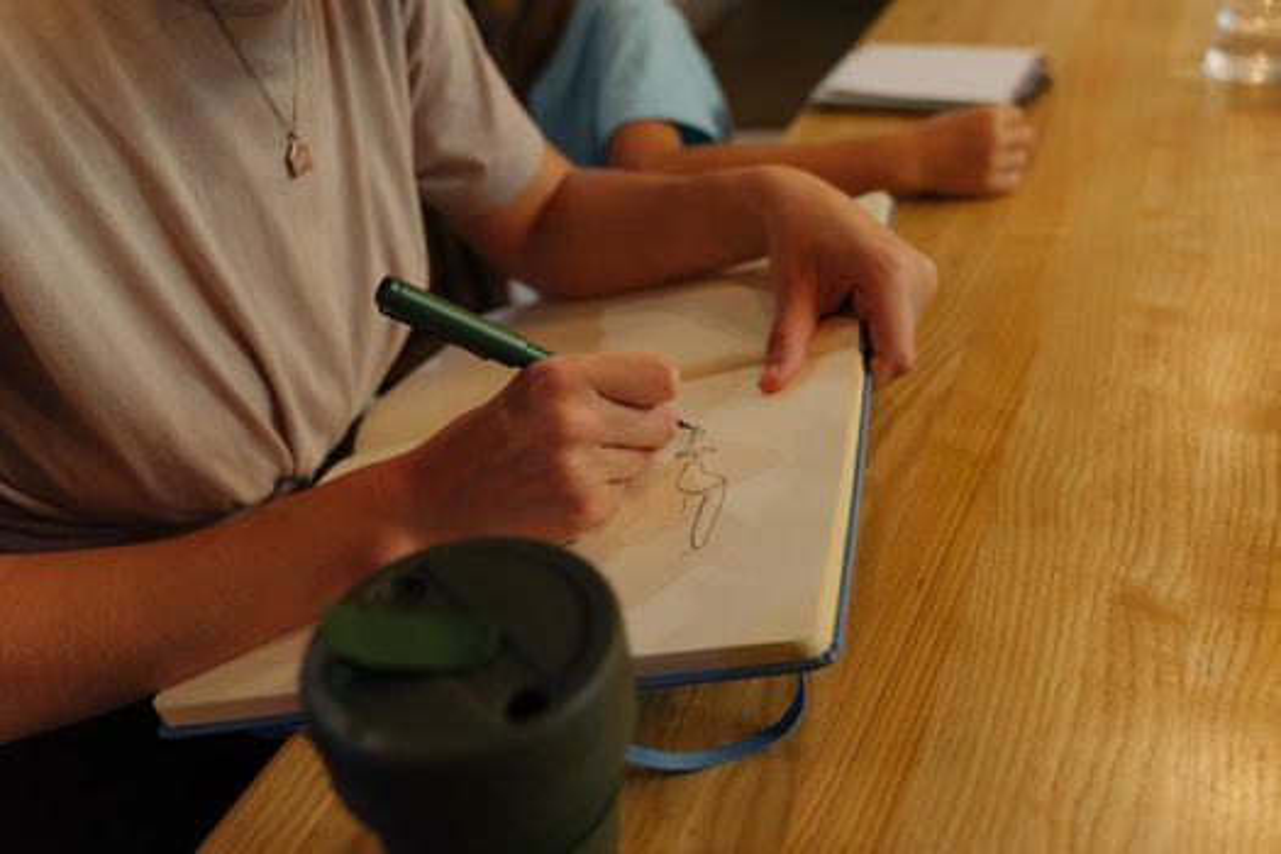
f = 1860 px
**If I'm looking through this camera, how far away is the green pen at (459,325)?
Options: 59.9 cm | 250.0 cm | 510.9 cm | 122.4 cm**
59.9 cm

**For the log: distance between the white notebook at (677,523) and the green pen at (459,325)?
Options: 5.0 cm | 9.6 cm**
9.6 cm

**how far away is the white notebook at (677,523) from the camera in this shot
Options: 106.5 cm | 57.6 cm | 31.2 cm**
57.6 cm

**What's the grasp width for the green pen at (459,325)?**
1.2 cm

